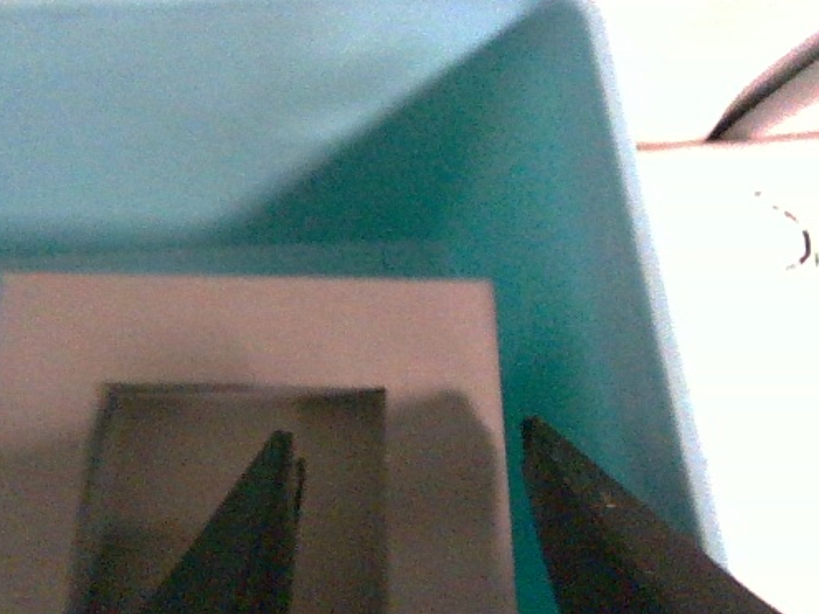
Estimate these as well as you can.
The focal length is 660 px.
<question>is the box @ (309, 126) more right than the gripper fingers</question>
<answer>No.</answer>
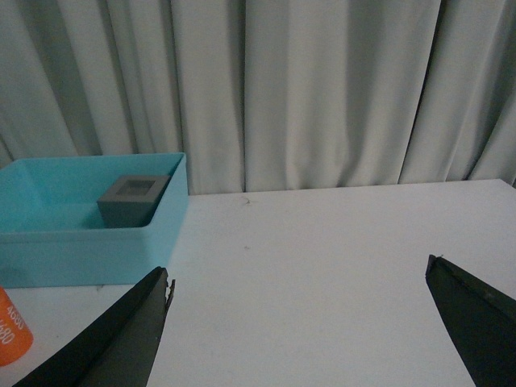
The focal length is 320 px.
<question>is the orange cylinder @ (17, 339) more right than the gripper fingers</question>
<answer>No.</answer>
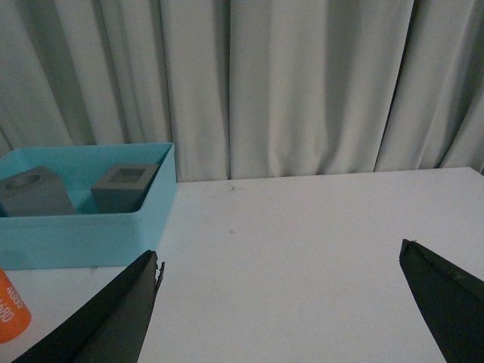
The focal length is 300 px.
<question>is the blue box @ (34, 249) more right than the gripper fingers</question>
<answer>No.</answer>
